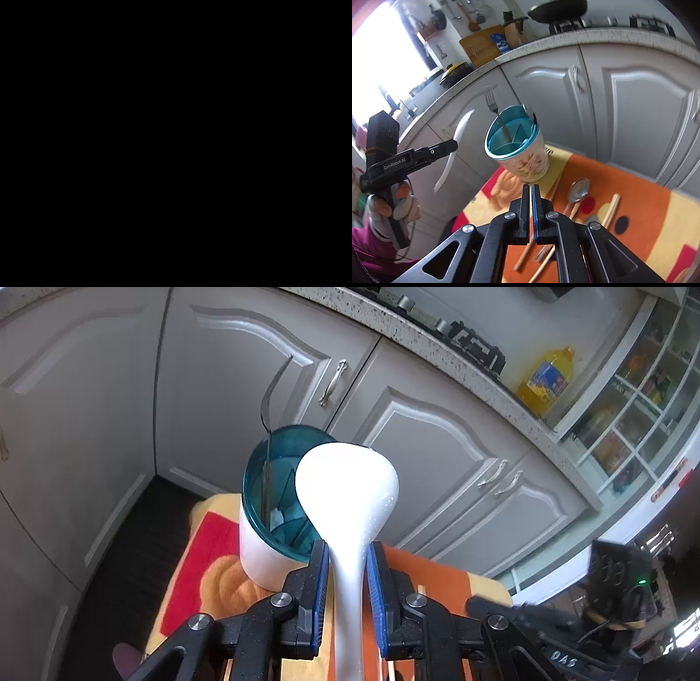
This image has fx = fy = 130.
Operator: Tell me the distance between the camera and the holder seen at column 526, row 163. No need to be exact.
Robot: 10in.
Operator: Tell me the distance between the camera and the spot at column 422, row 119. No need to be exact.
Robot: 16in.
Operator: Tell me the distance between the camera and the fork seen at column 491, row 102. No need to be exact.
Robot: 11in.
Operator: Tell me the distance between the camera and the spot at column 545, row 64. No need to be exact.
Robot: 17in.
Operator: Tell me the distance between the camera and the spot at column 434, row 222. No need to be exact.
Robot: 23in.
